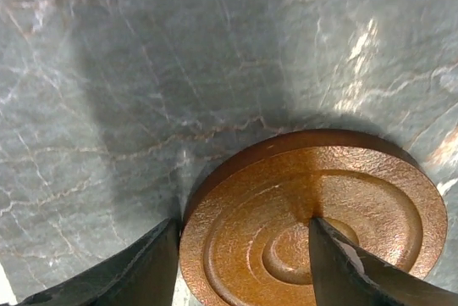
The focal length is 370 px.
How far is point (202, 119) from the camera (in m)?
0.123
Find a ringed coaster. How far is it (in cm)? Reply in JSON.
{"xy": [334, 175], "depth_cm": 13.2}
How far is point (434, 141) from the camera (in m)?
0.135
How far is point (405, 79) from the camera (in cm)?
12.0
